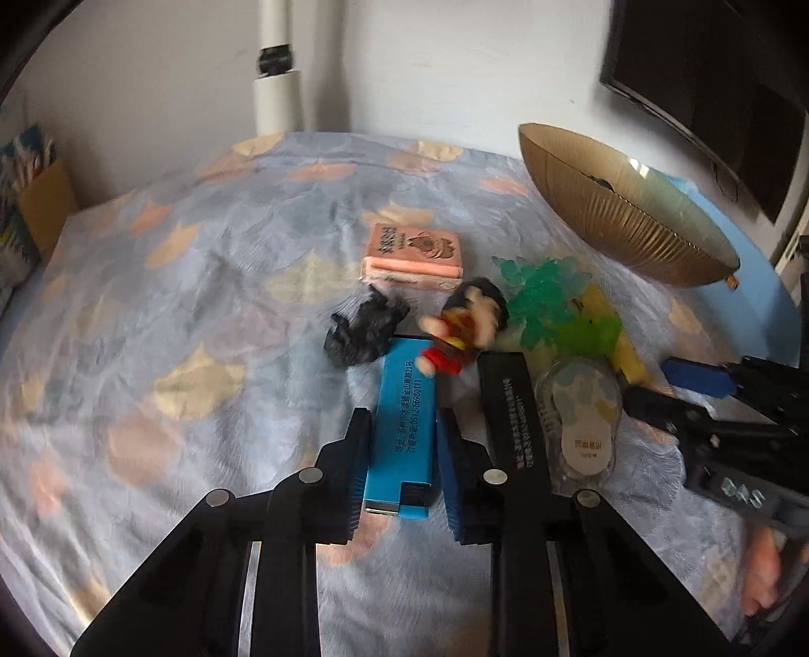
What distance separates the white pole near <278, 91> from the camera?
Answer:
It's 19.4 cm away.
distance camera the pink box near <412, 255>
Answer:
Its depth is about 16.9 cm.
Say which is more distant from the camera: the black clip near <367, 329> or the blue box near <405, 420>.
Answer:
The farther one is the black clip.
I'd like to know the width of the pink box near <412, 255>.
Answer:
Maybe 5.4 cm.
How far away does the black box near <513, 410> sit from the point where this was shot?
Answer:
Its depth is about 12.3 cm.
